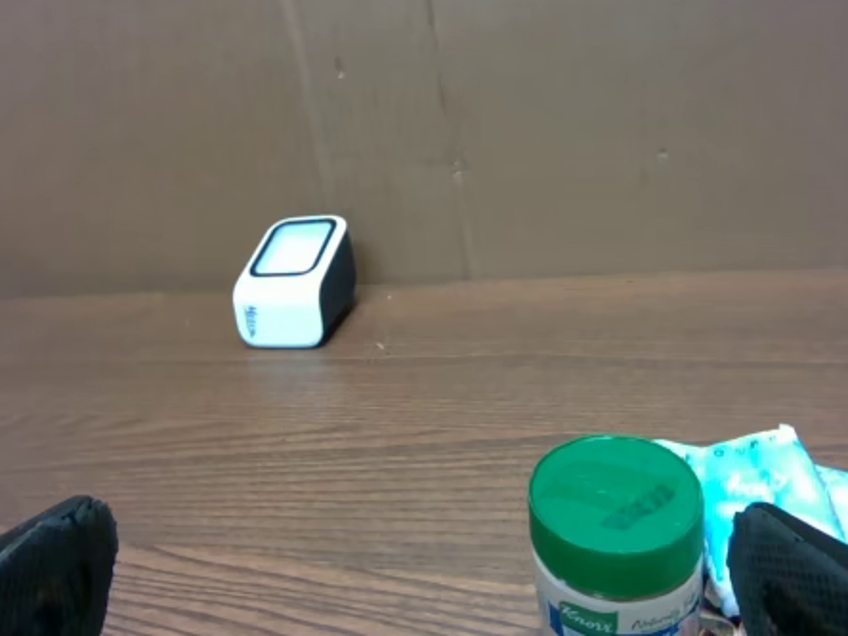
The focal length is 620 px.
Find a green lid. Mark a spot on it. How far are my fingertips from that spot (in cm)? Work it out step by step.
Where the fingertips would meet: at (434, 532), depth ≈ 9.5 cm
Green lid: at (617, 501), depth ≈ 23.3 cm
Ahead = object depth − fingertip depth = 23.3 − 9.5 = 13.8 cm
Right of the fingertips ≈ 6.9 cm
Down from the fingertips ≈ 3.9 cm
Distance = √(ahead² + right² + down²) = √(13.8² + 6.9² + 3.9²) = 15.9 cm
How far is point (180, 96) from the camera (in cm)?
65.5
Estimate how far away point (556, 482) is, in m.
0.248
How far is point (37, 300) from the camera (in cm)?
81.5
